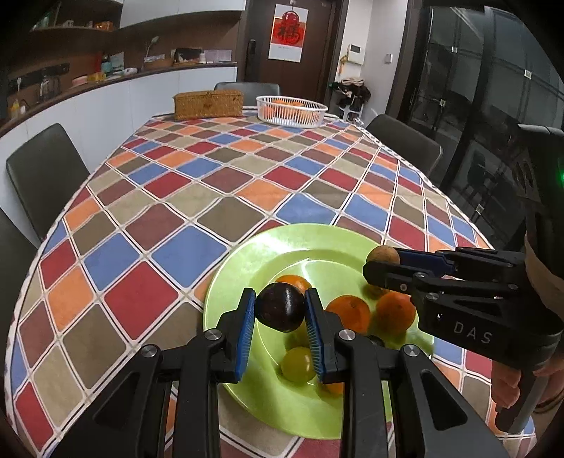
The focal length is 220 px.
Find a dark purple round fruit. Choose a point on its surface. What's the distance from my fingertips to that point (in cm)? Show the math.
Where the fingertips would meet: at (279, 296), depth: about 13.1 cm
Dark purple round fruit: at (281, 304), depth: about 10.8 cm
Ahead = object depth - fingertip depth = 10.8 - 13.1 = -2.3 cm
Right of the fingertips: about 0.1 cm
Down from the fingertips: about -0.2 cm
Distance = sqrt(ahead^2 + right^2 + down^2) = sqrt((-2.3)^2 + 0.1^2 + (-0.2)^2) = 2.3 cm
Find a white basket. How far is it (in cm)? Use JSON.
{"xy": [308, 116], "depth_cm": 64.1}
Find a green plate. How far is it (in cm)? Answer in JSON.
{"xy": [328, 255], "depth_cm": 23.2}
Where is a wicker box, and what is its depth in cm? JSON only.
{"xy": [202, 104], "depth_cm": 60.8}
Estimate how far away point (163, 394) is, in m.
0.057
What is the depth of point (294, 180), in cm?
36.1
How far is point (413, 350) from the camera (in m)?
0.063
